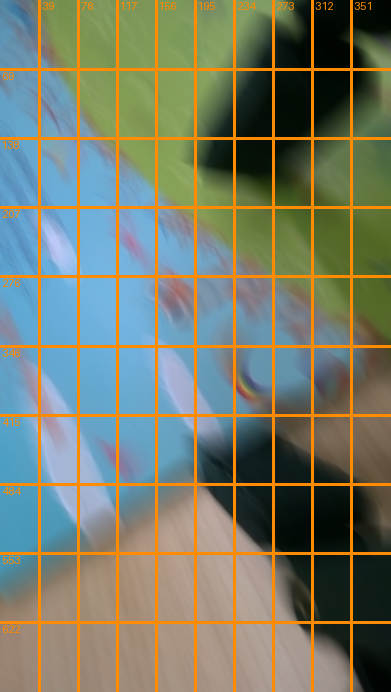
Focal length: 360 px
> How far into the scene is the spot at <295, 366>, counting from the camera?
approx. 3.4 inches
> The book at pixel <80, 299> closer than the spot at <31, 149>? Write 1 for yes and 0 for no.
1
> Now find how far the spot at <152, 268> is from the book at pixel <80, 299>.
approx. 1.1 inches
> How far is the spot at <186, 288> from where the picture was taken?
approx. 3.9 inches
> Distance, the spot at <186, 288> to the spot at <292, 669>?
approx. 3.9 inches
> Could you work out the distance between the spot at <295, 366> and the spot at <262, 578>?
approx. 2.3 inches
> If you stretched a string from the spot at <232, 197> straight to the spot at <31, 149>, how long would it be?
approx. 3.7 inches
